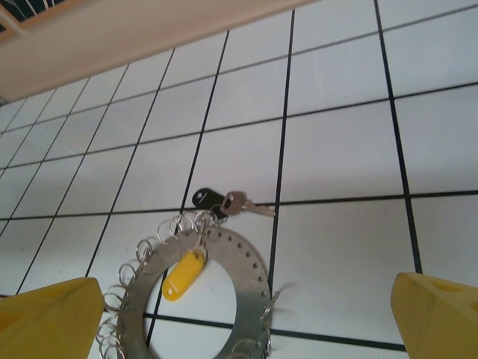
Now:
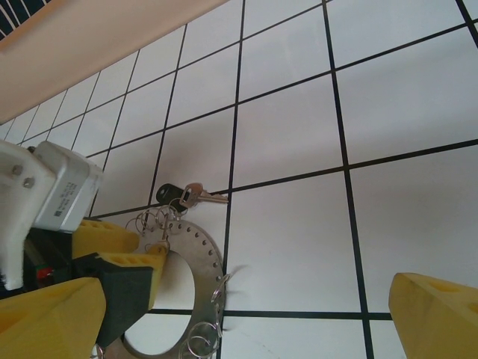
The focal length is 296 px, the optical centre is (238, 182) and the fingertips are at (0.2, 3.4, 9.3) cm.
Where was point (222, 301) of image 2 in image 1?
[269, 319]
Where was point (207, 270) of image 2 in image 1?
[251, 283]
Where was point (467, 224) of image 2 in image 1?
out of view
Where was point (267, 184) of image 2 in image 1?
[319, 202]
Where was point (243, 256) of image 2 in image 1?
[293, 274]
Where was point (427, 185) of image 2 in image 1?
out of view
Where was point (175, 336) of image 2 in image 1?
[213, 351]
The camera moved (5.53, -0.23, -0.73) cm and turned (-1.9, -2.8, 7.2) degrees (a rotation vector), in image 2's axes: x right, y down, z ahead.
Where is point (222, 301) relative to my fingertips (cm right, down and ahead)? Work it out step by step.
Match in image 1: (269, 319)
Lens distortion: small
Without the rotation = (269, 319) rotated by (1.9, 2.8, -7.2) degrees = (299, 302)
Disparity in x = 299 − 222 = 77 px
Pixels from centre = 299 − 238 = 61 px
Depth = (focal length × move right − pixels from centre × move ahead) / disparity = (296 × 5.53 − 61 × (-0.73)) / 77 = (1636.88 − (-44.53)) / 77 = 1681.41 / 77 = 21.8 cm
Right of the camera = (x − centre x) × depth / focal length = (222 − 238) × 21.8 / 296 = -1.2 cm
Down from the camera = (y − centre y) × depth / focal length = (301 − 182) × 21.8 / 296 = 8.8 cm
From the fingertips = (right, down, depth) − fingertips = (-1.2, 8.8, 21.8) − (0.2, 3.4, 9.3) = (-1.4, 5.4, 12.5) cm
Would the fingertips close on that exact spot? no
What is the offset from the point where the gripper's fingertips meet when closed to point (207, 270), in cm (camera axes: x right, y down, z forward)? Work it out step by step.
Match in image 1: (251, 283)
Lens distortion: small
Without the rotation = (251, 283) rotated by (1.9, 2.8, -7.2) degrees = (277, 269)
Disparity in x = 277 − 207 = 70 px
Pixels from centre = 277 − 238 = 39 px
Depth = (focal length × move right − pixels from centre × move ahead) / disparity = (296 × 5.53 − 39 × (-0.73)) / 70 = (1636.88 − (-28.47)) / 70 = 1665.35 / 70 = 23.8 cm
Right of the camera = (x − centre x) × depth / focal length = (207 − 238) × 23.8 / 296 = -2.5 cm
Down from the camera = (y − centre y) × depth / focal length = (270 − 182) × 23.8 / 296 = 7.1 cm
From the fingertips = (right, down, depth) − fingertips = (-2.5, 7.1, 23.8) − (0.2, 3.4, 9.3) = (-2.7, 3.7, 14.5) cm
Would the fingertips close on that exact spot? no
